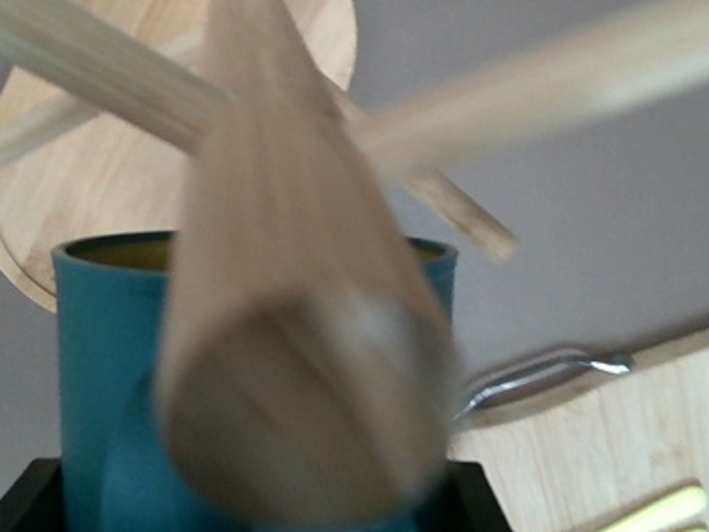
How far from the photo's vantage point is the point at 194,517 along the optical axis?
93 mm

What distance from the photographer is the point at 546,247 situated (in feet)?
1.302

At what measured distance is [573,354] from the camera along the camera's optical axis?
433mm

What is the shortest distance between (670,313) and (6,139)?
14.23 inches

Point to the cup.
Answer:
(146, 398)

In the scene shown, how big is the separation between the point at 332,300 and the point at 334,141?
3.1 cm

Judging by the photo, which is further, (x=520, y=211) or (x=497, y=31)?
(x=520, y=211)

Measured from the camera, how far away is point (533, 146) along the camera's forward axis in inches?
14.49

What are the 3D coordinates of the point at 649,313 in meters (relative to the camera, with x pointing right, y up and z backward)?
(0.166, -0.026, -0.428)

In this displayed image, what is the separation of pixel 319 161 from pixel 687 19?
0.038 m

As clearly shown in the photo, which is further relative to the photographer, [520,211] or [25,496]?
[520,211]

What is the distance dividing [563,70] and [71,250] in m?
0.088

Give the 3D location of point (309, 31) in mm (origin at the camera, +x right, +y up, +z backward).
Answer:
(-20, 102, -313)

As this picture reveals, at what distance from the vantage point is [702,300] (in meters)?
0.430

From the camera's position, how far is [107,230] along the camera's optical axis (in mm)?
342

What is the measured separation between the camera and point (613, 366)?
431mm

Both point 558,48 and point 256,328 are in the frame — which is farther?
point 558,48

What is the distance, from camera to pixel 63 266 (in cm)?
10.9
